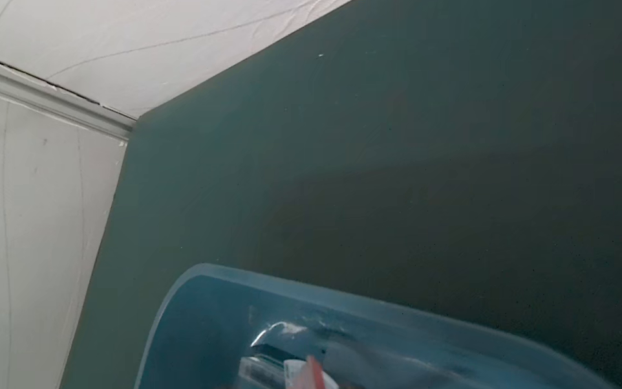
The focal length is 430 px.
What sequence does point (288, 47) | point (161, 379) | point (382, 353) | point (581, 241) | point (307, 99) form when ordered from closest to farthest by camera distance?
point (581, 241), point (382, 353), point (161, 379), point (307, 99), point (288, 47)

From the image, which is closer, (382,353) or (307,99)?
(382,353)

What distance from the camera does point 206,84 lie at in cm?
46.4

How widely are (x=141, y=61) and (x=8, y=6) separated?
0.442 feet

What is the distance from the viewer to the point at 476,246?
0.634 ft

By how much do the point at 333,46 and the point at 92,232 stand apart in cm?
45.5

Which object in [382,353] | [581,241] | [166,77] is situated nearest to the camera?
[581,241]

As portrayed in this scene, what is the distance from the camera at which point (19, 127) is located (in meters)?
0.54

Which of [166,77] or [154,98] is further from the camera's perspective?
[154,98]

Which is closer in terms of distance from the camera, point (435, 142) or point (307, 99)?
point (435, 142)

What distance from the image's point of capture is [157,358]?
241 millimetres

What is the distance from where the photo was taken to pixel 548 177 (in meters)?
0.18

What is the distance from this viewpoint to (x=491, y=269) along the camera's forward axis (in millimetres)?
186

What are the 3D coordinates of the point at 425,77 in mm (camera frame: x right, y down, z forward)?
(61, -60, 241)

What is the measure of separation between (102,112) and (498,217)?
56.6cm

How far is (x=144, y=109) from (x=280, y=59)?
300 millimetres

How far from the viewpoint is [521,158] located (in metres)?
0.19

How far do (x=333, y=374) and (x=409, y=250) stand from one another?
66 mm

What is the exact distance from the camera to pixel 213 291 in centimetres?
23.5

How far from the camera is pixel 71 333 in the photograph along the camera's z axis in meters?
0.57

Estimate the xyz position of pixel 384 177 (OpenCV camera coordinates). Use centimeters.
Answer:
(3.8, -0.9, 23.9)

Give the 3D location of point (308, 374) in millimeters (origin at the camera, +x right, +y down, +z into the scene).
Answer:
(-1, 32, 85)

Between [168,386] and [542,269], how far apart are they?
197mm
